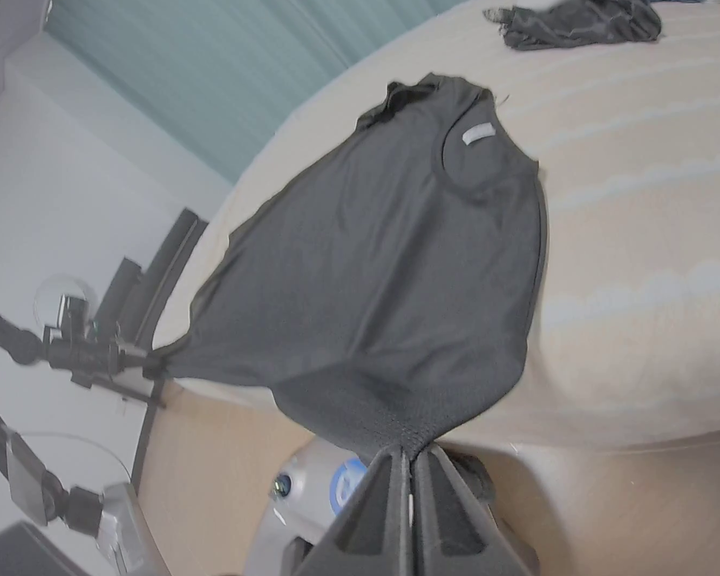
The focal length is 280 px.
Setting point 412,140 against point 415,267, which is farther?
point 412,140

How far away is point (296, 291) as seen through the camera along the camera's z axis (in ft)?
1.008

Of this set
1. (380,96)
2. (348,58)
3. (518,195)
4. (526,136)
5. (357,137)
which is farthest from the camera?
(348,58)

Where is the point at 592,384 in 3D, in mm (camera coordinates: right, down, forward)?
(126, 53, 116)

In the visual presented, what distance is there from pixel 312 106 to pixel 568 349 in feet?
4.448

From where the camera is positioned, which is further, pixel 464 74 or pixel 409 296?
pixel 464 74

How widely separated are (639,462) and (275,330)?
1.746ft

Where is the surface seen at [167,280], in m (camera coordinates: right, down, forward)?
(-1.547, -0.073, 2.050)

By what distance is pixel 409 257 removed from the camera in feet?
0.684

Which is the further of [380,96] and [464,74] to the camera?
[380,96]

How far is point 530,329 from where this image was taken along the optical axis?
138 mm

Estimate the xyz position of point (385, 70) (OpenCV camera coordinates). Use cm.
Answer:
(5.3, -62.6, 69.0)

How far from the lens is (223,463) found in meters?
1.078

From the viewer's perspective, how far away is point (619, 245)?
11.8 centimetres

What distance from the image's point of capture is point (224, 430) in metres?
1.187

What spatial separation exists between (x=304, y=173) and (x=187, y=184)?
2319 mm

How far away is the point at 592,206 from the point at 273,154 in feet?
3.471

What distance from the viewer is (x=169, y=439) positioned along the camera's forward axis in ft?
5.326

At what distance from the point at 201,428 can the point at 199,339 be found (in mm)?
1299

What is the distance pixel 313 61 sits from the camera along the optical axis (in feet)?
4.800

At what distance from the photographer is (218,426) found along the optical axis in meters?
1.240

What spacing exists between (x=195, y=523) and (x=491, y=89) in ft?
6.116

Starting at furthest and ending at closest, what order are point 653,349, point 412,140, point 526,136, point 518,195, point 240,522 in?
point 240,522, point 412,140, point 526,136, point 518,195, point 653,349
